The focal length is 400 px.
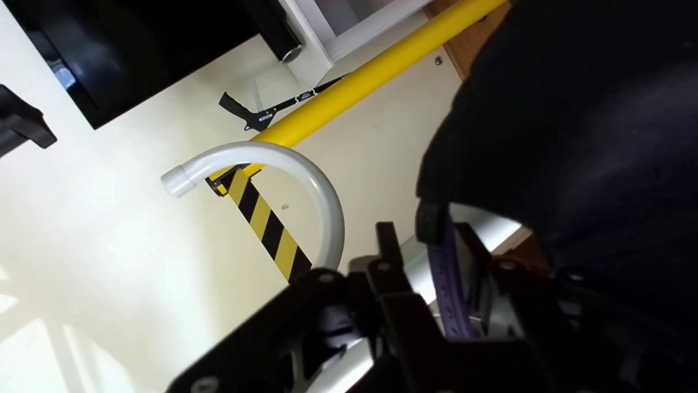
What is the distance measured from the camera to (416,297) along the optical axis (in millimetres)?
103

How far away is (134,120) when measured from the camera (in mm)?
1360

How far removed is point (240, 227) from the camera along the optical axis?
1.517 meters

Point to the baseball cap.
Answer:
(572, 142)

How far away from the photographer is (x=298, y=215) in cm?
159.2

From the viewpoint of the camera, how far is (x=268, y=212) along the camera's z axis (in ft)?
2.521

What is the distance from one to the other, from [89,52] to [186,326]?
3.193ft

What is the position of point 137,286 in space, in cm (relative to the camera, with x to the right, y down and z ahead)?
(-76.4, 31.0, 142.4)

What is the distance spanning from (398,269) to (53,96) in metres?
1.533

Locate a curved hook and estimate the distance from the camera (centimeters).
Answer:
(330, 212), 25.1 centimeters

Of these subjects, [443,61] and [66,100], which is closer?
[66,100]

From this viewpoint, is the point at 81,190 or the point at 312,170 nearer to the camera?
the point at 312,170

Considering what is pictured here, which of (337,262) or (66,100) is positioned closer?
(337,262)

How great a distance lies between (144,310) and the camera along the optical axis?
144.1cm

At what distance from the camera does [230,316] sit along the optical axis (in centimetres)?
154.0

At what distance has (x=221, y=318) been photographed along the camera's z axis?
5.021ft

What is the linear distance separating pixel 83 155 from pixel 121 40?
1.331 feet

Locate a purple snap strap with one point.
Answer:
[452, 289]

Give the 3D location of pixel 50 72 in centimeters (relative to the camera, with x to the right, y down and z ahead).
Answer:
(-94.1, -39.5, 125.3)

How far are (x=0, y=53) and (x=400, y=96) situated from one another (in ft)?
4.432
